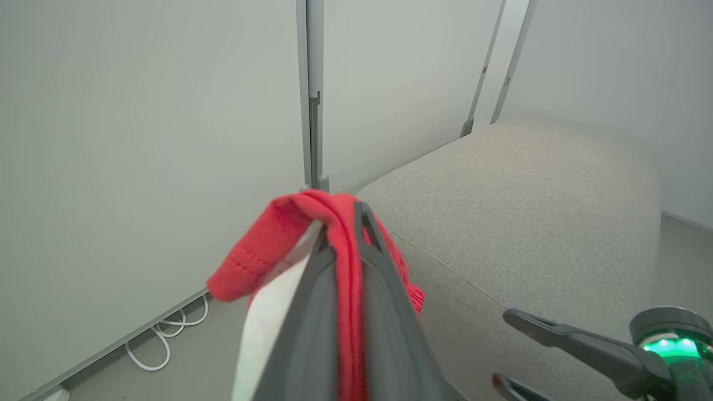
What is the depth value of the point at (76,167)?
roughly 405mm
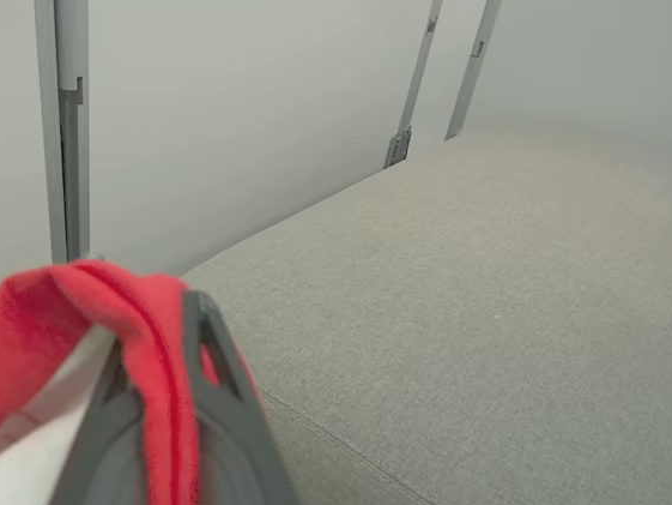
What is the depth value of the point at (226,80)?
roughly 923mm
